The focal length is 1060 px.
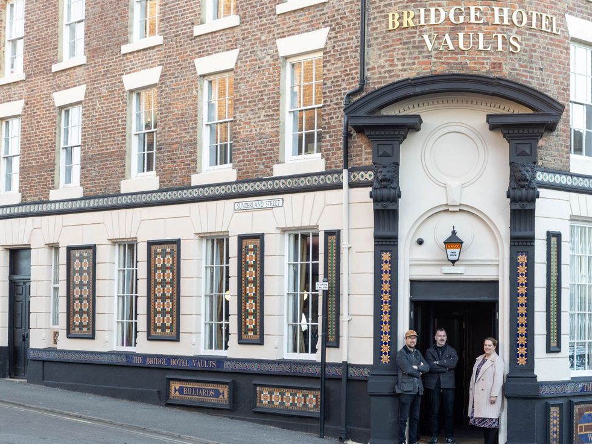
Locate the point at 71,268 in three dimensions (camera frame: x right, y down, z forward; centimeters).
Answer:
(-486, 100, 2296)

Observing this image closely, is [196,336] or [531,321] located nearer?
[531,321]

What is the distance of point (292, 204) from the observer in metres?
18.5

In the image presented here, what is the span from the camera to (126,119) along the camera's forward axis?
21824mm

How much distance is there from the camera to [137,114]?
21850 millimetres

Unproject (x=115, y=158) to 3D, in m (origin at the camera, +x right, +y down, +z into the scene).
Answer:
(-3.75, -1.32, 22.04)

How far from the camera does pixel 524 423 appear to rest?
16250 millimetres

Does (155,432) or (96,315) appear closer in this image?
(155,432)

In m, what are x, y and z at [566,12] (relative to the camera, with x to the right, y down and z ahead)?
(4.48, -3.47, 17.37)

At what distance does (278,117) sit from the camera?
62.0 feet

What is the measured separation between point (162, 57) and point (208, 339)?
5.69m

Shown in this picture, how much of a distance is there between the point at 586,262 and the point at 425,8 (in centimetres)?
515

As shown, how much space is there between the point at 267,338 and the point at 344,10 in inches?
231

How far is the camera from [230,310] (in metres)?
19.6

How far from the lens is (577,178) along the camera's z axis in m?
17.4

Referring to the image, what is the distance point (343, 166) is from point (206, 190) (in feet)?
11.7

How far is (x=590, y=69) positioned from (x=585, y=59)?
0.23 meters

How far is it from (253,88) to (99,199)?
485 cm

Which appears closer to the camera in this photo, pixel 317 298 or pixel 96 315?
pixel 317 298

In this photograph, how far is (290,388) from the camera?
18.2m

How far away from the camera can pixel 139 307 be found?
21.3 m
